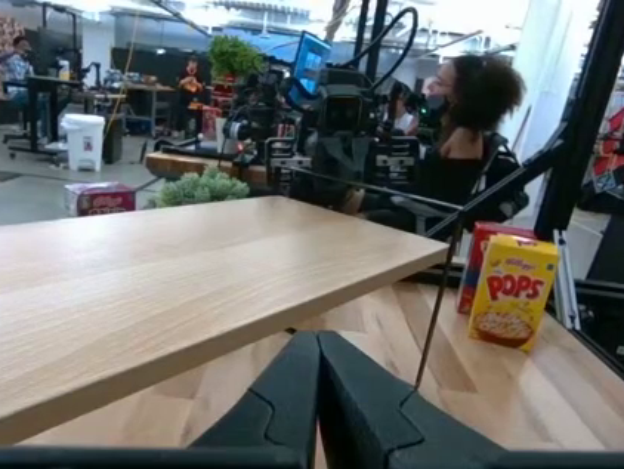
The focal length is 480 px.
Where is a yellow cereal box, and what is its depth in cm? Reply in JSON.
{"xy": [518, 268], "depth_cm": 55.4}
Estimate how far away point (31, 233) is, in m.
0.330
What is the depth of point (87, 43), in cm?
467.1
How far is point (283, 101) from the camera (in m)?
1.847
